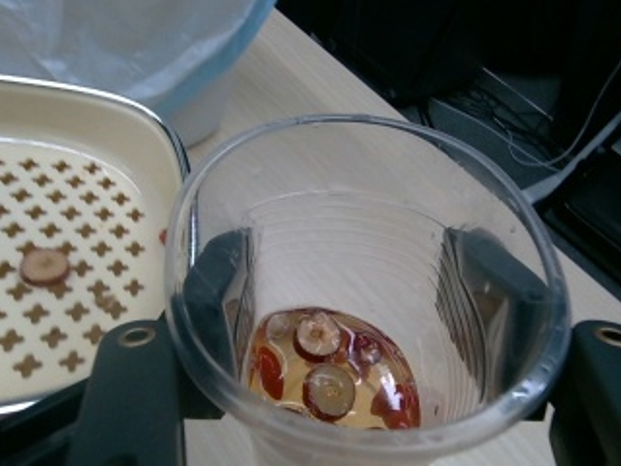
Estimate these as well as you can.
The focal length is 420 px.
> Which one is closer to the lens, the spot at column 61, row 204 or the spot at column 140, row 33, in this image? Tell me briefly.
The spot at column 61, row 204 is closest.
> The spot at column 573, row 144 to the spot at column 577, row 61, how far? Tell me briefly.
0.35 meters or so.
> What's the camera's distance to the spot at column 573, row 144? Tell me briefly.
It's about 1.86 meters away.
> What's the range from the camera to the spot at column 546, row 90? Tell me briefly.
Looks like 2.05 meters.
> Am I right that the spot at column 577, row 61 is closer to the camera than the spot at column 123, row 200, or not? Write 1 for yes and 0 for no.
0
